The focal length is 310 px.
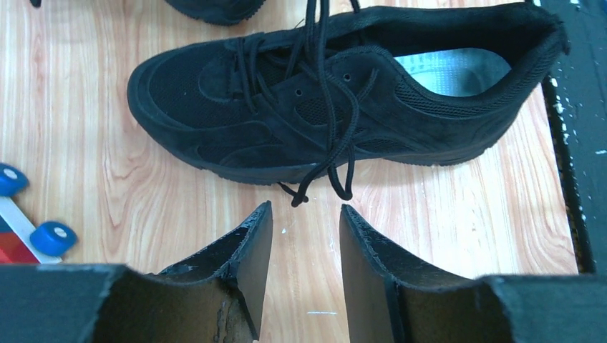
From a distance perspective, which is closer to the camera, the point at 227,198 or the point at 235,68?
the point at 235,68

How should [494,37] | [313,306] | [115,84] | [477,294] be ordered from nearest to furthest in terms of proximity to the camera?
[477,294]
[494,37]
[313,306]
[115,84]

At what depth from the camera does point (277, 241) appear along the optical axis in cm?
25.2

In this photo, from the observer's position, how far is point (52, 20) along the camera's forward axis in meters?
0.277

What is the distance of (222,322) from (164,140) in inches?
7.28

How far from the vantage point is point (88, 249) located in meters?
0.250

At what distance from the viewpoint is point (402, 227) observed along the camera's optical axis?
0.835 ft

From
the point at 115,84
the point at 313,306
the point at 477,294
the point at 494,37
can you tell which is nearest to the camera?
the point at 477,294

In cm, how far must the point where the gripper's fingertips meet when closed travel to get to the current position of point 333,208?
10.9

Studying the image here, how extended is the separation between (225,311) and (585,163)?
1.068ft

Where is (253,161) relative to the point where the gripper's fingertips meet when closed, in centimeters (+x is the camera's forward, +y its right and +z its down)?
(6.8, -3.8, -2.7)

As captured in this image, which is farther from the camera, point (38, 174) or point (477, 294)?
point (38, 174)

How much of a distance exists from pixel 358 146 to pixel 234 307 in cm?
14.9

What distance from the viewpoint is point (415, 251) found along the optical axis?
252 mm

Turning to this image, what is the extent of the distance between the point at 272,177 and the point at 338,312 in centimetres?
12.0

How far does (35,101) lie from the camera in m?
0.266

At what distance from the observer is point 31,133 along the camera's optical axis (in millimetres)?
262

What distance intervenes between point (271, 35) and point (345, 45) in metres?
0.050

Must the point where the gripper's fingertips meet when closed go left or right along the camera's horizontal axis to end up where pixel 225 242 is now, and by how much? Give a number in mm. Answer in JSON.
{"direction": "left", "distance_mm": 24}

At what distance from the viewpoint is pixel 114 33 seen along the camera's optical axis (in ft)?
0.904

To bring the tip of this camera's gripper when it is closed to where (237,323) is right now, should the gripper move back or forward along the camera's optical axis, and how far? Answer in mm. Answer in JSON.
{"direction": "back", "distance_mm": 77}

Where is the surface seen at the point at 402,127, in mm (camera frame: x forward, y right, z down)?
(182, 55, -28)

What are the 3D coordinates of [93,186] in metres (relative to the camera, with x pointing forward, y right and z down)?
(0.257, -0.181, 0.010)

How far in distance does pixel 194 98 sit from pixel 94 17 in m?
0.173

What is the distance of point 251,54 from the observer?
18.3 cm

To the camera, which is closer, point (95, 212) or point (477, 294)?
point (477, 294)

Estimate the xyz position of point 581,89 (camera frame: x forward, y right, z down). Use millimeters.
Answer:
(272, 242, -76)
